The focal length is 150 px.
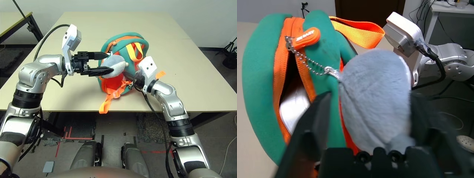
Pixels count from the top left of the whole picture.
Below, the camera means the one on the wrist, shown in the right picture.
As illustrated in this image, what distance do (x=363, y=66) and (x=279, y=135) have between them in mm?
86

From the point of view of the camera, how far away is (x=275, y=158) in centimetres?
11.9

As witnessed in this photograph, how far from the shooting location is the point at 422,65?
240 millimetres

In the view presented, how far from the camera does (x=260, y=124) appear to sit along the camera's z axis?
4.37 inches

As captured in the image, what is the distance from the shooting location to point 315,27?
0.122 metres

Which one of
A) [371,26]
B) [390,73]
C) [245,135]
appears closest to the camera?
[390,73]

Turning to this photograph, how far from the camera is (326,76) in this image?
0.113 metres

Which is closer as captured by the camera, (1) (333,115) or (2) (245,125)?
(1) (333,115)

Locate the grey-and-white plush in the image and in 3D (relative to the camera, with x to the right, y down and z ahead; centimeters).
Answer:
(376, 96), at (1.4, 0.4, 9.8)

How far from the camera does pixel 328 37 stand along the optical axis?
118mm

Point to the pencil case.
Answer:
[295,105]

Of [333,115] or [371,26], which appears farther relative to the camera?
[371,26]

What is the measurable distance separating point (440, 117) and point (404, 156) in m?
0.030

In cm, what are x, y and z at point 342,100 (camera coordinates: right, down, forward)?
(-0.9, 0.8, 10.8)

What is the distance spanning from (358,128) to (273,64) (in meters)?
0.079

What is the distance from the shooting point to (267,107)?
11.1 centimetres

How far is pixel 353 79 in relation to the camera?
4.17 inches

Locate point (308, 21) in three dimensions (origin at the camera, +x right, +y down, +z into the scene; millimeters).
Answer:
(-42, -61, 130)
